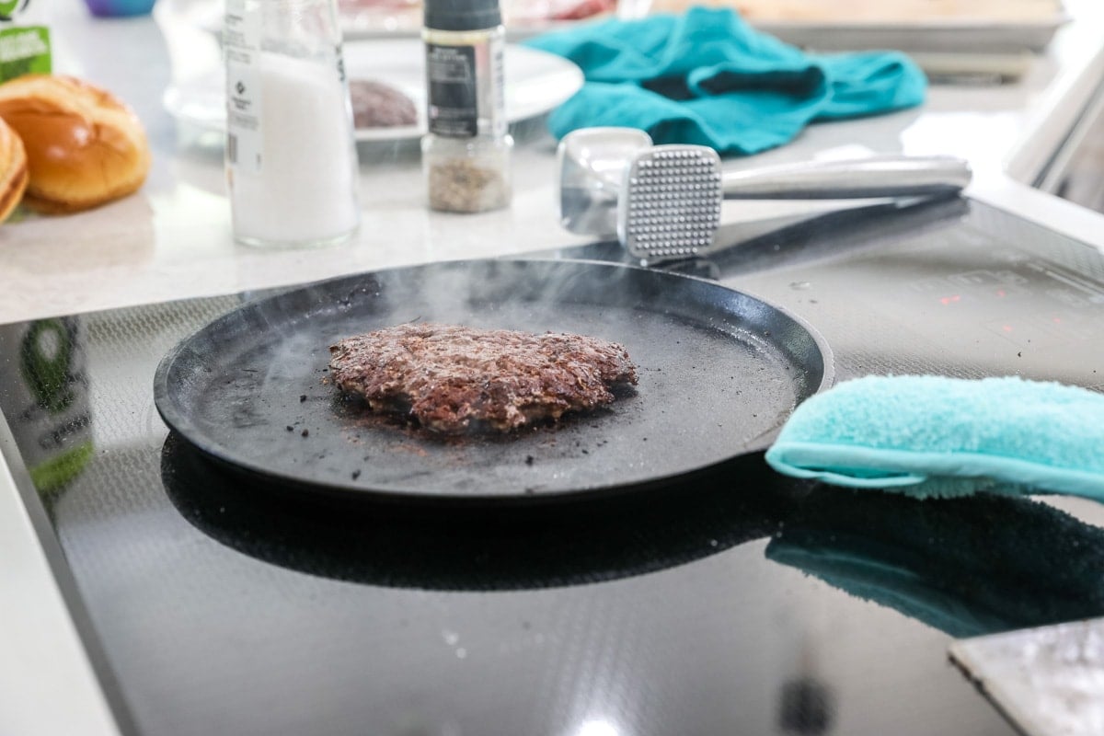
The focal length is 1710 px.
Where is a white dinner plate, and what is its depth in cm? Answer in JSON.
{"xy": [405, 75], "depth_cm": 116.3}
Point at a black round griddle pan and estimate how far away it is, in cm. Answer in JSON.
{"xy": [590, 454], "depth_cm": 65.1}
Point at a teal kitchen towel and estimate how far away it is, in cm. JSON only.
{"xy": [718, 81], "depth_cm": 110.7}
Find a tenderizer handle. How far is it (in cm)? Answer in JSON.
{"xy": [851, 178], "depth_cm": 88.8}
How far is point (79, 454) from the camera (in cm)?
67.0
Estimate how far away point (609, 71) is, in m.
1.145
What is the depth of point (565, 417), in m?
0.674
